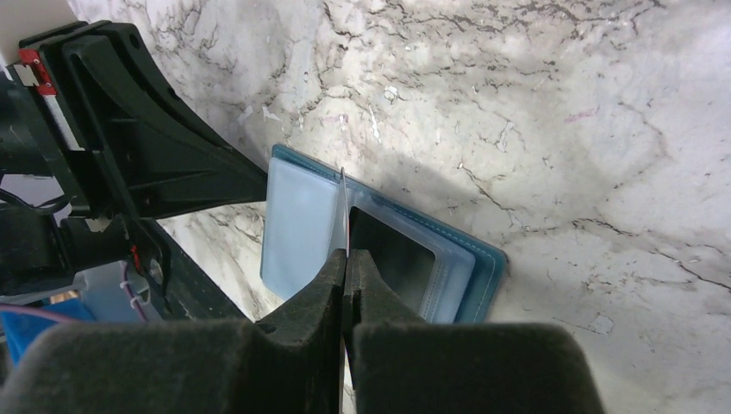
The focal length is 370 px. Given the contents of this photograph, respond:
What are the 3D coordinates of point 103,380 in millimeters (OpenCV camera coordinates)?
(-22, 14, 30)

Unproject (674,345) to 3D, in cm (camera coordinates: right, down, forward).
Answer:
(10.3, 4.6, 12.5)

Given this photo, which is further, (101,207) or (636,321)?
(101,207)

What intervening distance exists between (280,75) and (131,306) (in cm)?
44.6

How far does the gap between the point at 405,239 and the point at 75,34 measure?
7.16 inches

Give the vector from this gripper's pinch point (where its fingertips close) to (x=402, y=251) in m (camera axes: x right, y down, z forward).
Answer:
(0.023, 0.001, 0.023)

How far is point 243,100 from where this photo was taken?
25.5 centimetres

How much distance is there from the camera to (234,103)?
0.264 m

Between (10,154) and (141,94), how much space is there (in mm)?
75

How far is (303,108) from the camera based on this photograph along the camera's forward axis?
0.219m

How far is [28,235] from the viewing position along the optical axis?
0.360 meters

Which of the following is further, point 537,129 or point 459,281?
point 459,281

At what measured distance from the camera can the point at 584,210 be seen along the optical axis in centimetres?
13.4

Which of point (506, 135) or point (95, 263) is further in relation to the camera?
point (95, 263)

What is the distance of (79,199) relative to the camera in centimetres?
19.8

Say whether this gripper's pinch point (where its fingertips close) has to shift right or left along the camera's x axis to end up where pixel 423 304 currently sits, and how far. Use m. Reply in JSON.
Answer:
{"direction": "right", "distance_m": 0.032}

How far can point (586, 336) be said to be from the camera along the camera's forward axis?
0.142 m

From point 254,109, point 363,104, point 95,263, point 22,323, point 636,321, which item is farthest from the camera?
point 22,323

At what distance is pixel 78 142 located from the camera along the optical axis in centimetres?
18.4

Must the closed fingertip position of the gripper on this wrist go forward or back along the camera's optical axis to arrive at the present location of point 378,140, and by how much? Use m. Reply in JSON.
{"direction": "forward", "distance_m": 0.038}

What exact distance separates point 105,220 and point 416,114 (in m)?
0.182

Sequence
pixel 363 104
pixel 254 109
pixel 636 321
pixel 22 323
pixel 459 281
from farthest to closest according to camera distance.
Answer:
pixel 22 323
pixel 254 109
pixel 363 104
pixel 459 281
pixel 636 321

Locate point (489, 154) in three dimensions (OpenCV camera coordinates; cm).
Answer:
(4.9, -2.2, 15.3)

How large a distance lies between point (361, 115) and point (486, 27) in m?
0.072

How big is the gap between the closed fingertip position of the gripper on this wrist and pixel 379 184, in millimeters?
55

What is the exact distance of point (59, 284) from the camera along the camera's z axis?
0.387 metres

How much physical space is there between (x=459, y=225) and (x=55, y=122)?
0.198m
